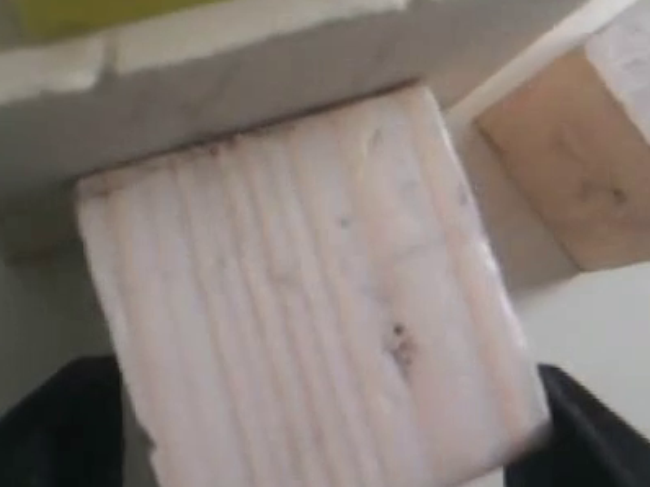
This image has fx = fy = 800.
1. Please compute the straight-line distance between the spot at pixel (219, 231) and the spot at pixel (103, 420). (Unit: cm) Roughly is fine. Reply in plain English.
Close to 3 cm.
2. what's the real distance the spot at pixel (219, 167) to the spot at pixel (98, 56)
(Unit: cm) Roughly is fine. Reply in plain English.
Straight line: 3 cm.
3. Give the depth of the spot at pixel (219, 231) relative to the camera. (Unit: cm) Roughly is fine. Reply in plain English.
About 9 cm from the camera.
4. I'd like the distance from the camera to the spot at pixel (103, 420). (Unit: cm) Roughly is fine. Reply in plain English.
11 cm.
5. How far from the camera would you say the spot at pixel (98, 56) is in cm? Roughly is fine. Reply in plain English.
7 cm, roughly.
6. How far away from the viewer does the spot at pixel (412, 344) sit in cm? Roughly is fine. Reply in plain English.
Close to 10 cm.
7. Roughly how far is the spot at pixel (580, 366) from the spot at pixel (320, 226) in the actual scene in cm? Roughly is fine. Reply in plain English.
The distance is about 9 cm.
